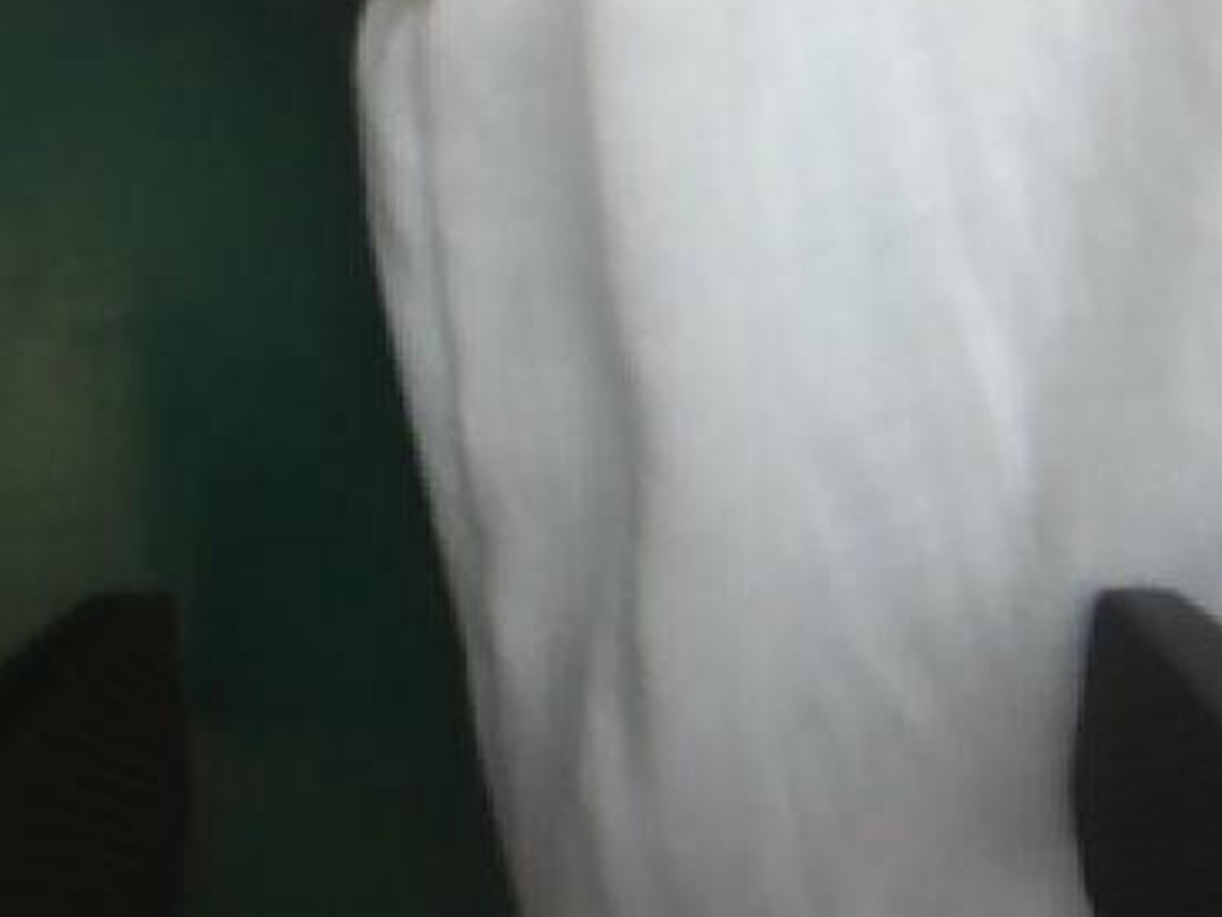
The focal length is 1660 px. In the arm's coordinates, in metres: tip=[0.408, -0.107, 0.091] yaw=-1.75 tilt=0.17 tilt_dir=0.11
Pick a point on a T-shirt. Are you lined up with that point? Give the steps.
T-shirt: pixel (1039, 55)
Going straight down, the gripper lands at: (649, 709)
Offset right in the picture ≈ 0.028 m
Offset up in the picture ≈ 0.046 m
Picture right, in the arm's axes = (cos(yaw), sin(yaw)) = (cos(-1.75), sin(-1.75)) = (-0.178, -0.984)
Picture up, in the arm's axes = (-sin(yaw), cos(yaw)) = (0.984, -0.178)
Move = offset right * picture right + offset up * picture up = 0.028 * (-0.178, -0.984) + 0.046 * (0.984, -0.178) = (0.040, -0.036) m
Target = tip + move = (0.408, -0.107) + (0.040, -0.036) = (0.448, -0.143) m
Distance to move = sqrt(0.040^2 + (-0.036)^2) = 0.054 m
Lined up (within 0.02 m)? 0.054 >= 0.02, so no
